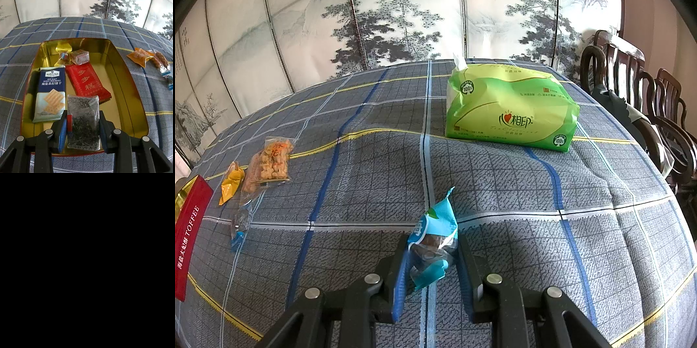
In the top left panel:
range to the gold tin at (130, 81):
0.162 metres.
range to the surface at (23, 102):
0.118 metres.
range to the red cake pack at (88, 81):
0.188 metres.
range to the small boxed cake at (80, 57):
0.199 metres.
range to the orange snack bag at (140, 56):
0.249 metres.
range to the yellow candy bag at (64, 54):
0.217 metres.
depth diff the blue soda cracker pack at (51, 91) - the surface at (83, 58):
-0.036 metres.
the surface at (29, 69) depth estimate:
0.219 metres.
